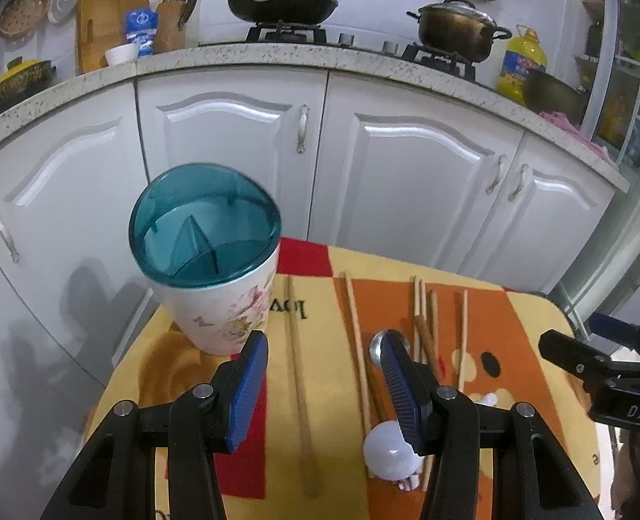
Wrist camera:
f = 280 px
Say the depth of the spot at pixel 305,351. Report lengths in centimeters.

I'd estimate 26.1cm.

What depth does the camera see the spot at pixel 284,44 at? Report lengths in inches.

About 15.5in.

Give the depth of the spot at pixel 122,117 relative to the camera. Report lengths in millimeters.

454mm.

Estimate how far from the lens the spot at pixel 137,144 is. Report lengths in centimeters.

54.5cm or so.

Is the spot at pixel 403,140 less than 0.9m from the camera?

yes

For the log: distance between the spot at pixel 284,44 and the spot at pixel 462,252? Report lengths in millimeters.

They're about 664mm apart.

